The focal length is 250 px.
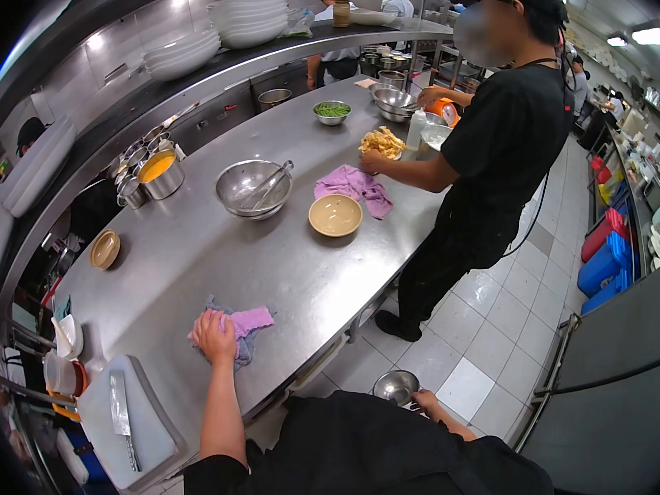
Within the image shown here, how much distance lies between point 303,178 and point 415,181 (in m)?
0.418

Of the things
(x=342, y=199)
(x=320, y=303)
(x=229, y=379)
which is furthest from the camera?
(x=342, y=199)

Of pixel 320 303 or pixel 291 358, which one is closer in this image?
pixel 291 358

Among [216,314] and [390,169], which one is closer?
[216,314]

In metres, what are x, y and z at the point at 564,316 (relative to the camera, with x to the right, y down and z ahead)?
(1.959, 0.581, 1.380)

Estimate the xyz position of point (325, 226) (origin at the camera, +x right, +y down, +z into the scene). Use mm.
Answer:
(-12, -59, 695)

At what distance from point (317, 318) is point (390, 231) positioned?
0.333 meters

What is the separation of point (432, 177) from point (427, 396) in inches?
24.30

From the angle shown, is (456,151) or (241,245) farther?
(241,245)

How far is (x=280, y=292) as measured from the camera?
0.643 meters

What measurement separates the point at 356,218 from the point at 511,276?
1655mm

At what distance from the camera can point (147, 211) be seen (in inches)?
33.72

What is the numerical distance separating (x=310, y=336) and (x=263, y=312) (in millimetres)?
131

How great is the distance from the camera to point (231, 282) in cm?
66.6

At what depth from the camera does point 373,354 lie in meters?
1.366

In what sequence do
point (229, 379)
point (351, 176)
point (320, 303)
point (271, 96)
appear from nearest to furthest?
point (229, 379) → point (320, 303) → point (351, 176) → point (271, 96)

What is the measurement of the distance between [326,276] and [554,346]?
1.988 m

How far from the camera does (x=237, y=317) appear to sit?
22.67 inches

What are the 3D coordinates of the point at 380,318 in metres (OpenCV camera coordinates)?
(0.295, 0.419, 1.425)

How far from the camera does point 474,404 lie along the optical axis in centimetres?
115.2

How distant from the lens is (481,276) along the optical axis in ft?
5.404

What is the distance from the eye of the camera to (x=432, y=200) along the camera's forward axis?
78.0cm

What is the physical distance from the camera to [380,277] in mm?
658
